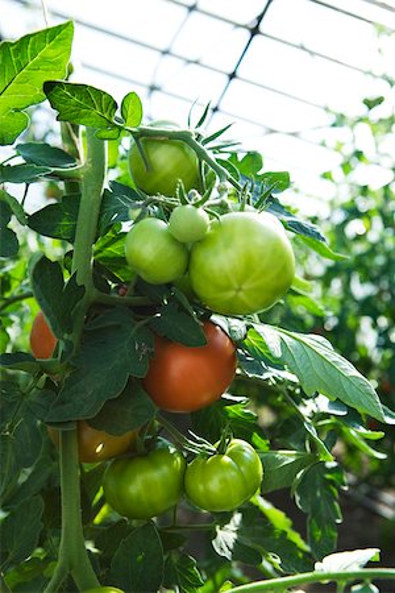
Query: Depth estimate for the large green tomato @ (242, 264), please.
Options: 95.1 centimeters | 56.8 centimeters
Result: 95.1 centimeters
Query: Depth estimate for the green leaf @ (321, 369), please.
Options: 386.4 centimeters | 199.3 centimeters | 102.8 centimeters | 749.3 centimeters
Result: 102.8 centimeters
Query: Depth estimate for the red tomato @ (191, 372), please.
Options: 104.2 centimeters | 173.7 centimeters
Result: 104.2 centimeters
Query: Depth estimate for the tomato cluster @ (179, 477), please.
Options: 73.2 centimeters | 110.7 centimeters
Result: 110.7 centimeters
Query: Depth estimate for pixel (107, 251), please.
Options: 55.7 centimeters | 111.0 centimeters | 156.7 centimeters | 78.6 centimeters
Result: 111.0 centimeters
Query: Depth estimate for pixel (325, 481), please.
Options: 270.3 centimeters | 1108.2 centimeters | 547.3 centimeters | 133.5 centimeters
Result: 133.5 centimeters
